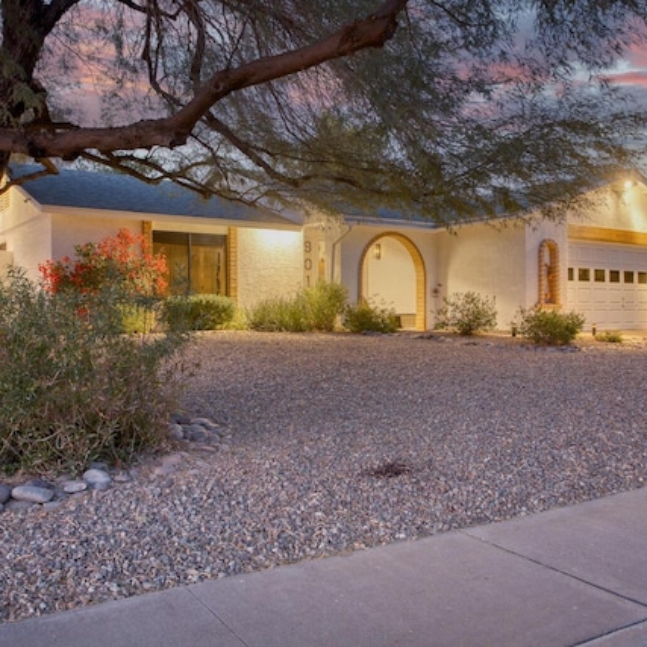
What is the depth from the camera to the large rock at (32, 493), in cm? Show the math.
Edges: (11, 491), (53, 497)
Real size across the line of sight ≈ 27.2 cm
Size in the image = √((53 - 11)² + (497 - 491)²) = 42 px
Focal length ≈ 850 px
Depth = focal length · real size / size in the image = 850 · 27.2 / 42 = 550.5 cm
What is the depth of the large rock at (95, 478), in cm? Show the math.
Edges: (82, 478), (111, 479)
Real size across the line of sight ≈ 20.4 cm
Size in the image = √((111 - 82)² + (479 - 478)²) = 29 px
Depth = focal length · real size / size in the image = 850 · 20.4 / 29 = 597.9 cm
